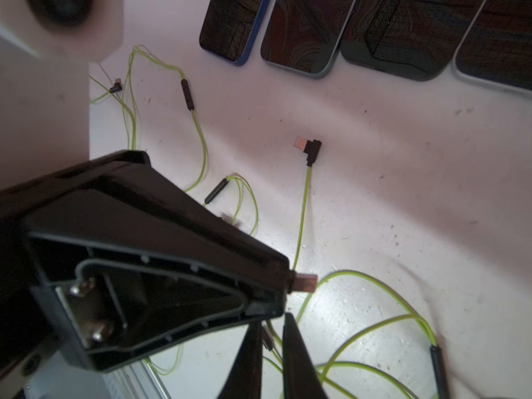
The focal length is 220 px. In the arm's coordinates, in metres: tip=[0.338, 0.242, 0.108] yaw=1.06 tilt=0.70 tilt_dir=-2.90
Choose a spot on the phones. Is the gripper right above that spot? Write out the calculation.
Phones: pixel (311, 34)
Spot straight below the gripper: (336, 270)
Offset right in the picture ≈ -0.017 m
Offset up in the picture ≈ 0.177 m
Picture right, in the arm's axes = (cos(yaw), sin(yaw)) = (cos(1.06), sin(1.06)) = (0.489, 0.872)
Picture up, in the arm's axes = (-sin(yaw), cos(yaw)) = (-0.872, 0.489)
Move = offset right × picture right + offset up × picture up = -0.017 × (0.489, 0.872) + 0.177 × (-0.872, 0.489) = (-0.163, 0.072) m
Goal = tip + move = (0.338, 0.242) + (-0.163, 0.072) = (0.175, 0.314) m
Distance to move = √((-0.163)² + 0.072²) = 0.178 m
Lined up (within 0.02 m)? 0.178 ≥ 0.02, so no
